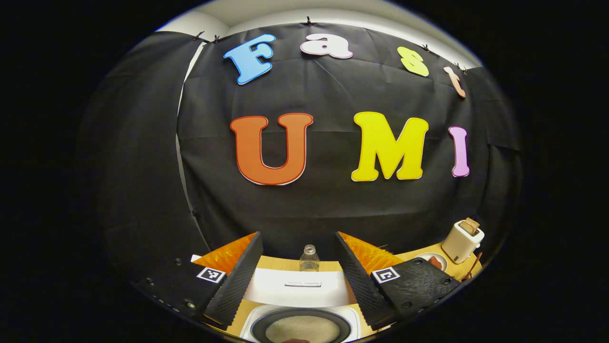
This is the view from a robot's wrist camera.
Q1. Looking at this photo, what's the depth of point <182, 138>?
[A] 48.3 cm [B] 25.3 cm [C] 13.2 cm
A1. [A]

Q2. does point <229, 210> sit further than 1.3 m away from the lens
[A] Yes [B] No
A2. [B]

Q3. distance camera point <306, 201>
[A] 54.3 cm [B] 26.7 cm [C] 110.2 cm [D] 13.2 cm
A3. [A]

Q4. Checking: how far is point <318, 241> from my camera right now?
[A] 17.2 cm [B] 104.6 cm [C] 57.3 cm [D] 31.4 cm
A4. [C]

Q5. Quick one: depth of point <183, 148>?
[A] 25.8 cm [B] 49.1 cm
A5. [B]

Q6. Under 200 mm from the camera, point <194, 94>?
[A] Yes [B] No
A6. [B]

